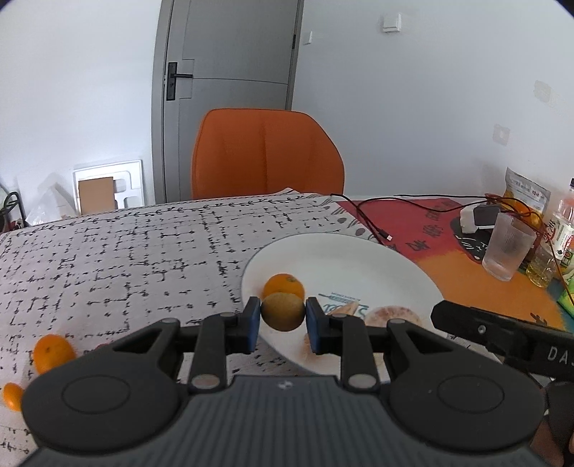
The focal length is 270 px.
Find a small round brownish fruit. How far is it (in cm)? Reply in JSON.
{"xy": [282, 310], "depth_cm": 13.3}
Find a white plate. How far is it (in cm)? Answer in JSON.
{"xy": [337, 269], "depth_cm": 31.1}
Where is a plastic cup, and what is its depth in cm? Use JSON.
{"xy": [513, 239], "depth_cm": 32.2}
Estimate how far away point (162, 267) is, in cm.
29.2
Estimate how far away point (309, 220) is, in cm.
43.8
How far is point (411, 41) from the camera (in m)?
0.712
